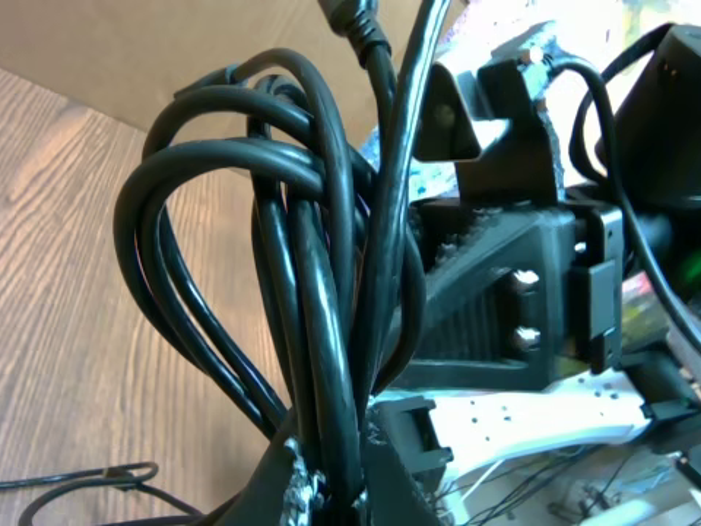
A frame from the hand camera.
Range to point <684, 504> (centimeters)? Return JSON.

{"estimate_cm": 112.5}

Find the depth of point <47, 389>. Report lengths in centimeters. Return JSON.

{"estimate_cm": 41.9}

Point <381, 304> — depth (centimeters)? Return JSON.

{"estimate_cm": 8.5}

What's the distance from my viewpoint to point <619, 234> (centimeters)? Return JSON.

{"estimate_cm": 17.0}

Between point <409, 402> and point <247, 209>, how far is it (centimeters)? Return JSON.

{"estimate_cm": 48.0}

